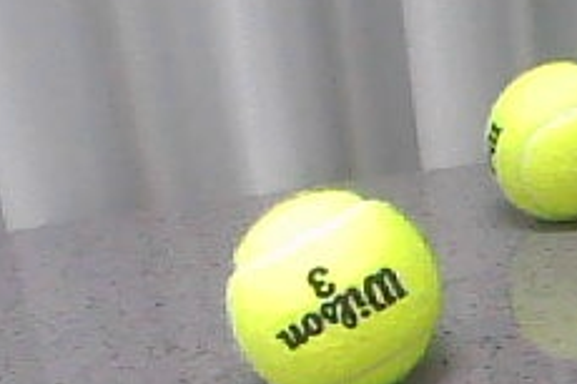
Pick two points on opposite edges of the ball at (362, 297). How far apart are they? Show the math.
Physical span ≈ 6.6 cm
Edges: (227, 297), (440, 297)
Span in pixels = 440 - 227 = 213 px
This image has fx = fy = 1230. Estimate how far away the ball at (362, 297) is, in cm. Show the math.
Distance = focal length * physical span / span in pixels = 1230 * 6.6 / 213 = 38.1 cm
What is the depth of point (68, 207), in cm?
67.8
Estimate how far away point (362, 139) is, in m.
0.689
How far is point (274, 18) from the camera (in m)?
0.645
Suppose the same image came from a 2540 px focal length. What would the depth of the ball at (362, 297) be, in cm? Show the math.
Distance = focal length * physical span / span in pixels = 2540 * 6.6 / 213 = 78.7 cm
